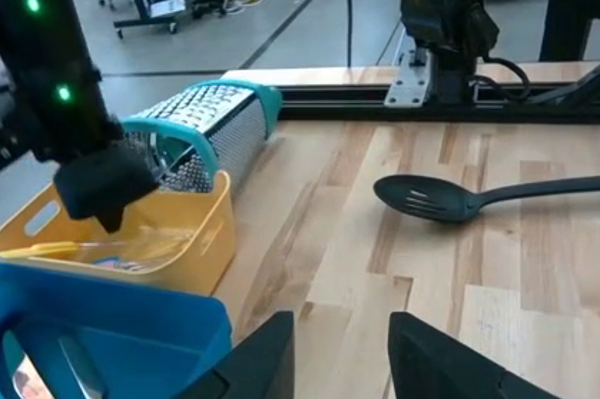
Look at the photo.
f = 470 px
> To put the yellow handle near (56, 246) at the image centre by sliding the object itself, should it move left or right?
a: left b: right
b
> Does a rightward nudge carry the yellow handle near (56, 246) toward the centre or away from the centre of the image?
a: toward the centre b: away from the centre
a
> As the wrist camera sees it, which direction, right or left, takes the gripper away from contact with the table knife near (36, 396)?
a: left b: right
b
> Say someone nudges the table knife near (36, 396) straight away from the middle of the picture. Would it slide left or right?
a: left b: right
a
